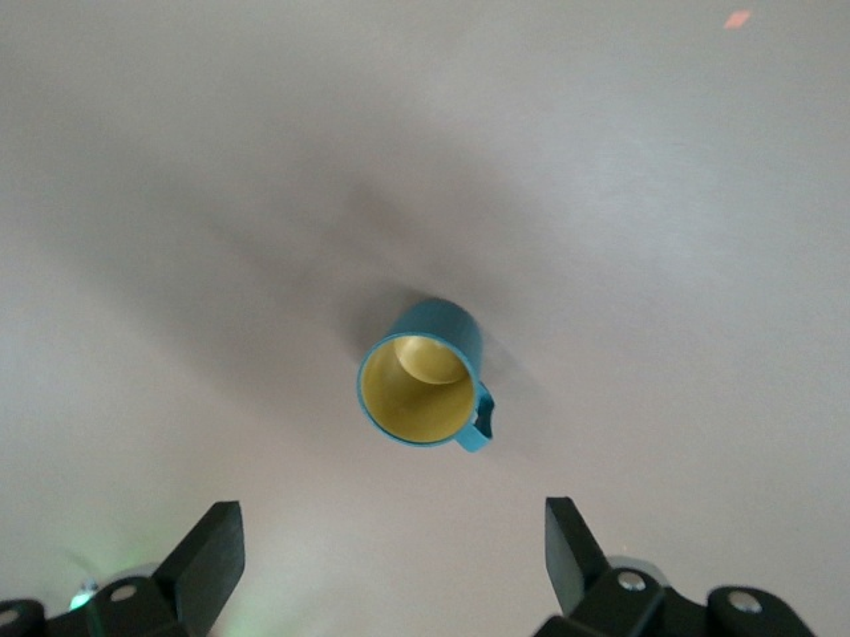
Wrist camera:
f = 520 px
How far ahead, along the approach direction, is the cup from the gripper fingers?
9.4 inches
sideways offset the cup vs gripper
Right 0.3 inches
